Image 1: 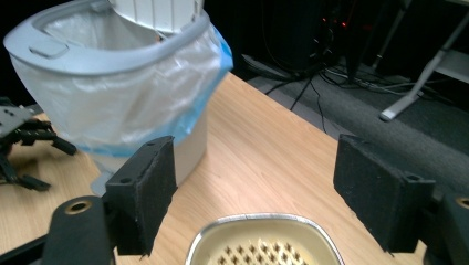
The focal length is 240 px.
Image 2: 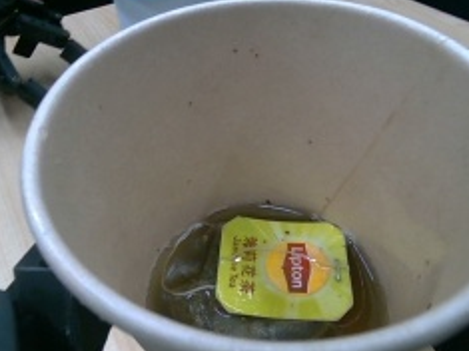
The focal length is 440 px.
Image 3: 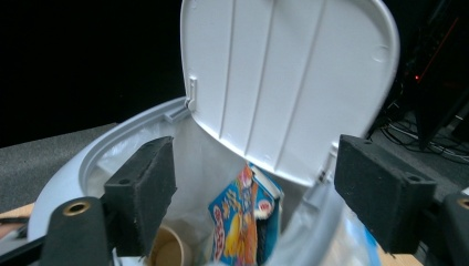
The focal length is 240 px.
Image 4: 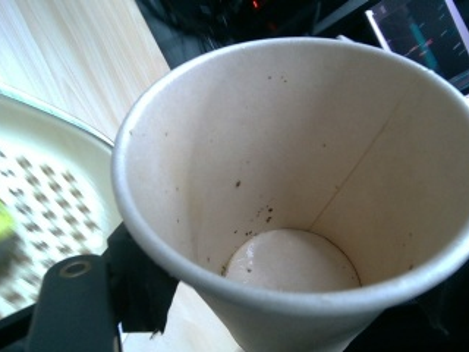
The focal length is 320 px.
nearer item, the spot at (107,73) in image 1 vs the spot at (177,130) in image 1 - the spot at (107,73) in image 1
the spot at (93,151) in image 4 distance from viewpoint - 21 cm
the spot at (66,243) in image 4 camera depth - 19 cm
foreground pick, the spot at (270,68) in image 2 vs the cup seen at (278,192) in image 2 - the spot at (270,68) in image 2
